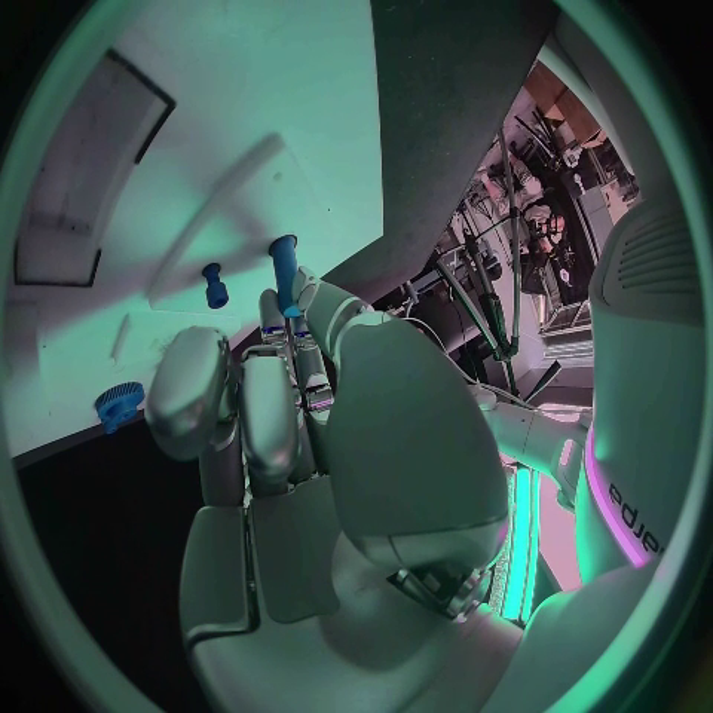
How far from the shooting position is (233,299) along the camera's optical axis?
0.16 meters

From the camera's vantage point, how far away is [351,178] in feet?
0.39

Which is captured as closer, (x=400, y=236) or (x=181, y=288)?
(x=181, y=288)

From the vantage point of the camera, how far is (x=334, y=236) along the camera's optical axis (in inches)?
6.88

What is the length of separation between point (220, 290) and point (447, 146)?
0.20 metres

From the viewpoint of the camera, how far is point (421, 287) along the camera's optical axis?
1313mm

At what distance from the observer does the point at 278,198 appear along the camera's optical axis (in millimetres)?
97

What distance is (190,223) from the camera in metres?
0.07

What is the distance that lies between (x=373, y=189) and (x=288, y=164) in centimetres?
8.4

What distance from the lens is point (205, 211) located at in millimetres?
73

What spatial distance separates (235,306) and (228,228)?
9.2 cm

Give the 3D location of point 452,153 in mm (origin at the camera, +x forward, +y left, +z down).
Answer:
(136, -94, -150)

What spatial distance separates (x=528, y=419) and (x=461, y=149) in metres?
0.42

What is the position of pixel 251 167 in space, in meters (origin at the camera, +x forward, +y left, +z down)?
(0.071, 0.046, -0.070)

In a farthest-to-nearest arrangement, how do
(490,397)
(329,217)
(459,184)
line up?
1. (490,397)
2. (459,184)
3. (329,217)

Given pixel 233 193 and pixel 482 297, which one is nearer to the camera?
pixel 233 193

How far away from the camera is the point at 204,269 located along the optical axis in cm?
10.1

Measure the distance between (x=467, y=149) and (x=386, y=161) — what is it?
9.7 centimetres

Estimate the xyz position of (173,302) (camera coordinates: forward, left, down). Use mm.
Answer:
(105, 124, -30)

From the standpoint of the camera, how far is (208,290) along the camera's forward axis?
0.10 metres

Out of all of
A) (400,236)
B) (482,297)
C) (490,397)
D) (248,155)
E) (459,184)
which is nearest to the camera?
(248,155)

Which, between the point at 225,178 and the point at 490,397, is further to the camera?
the point at 490,397

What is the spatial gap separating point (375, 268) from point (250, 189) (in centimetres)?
28.1
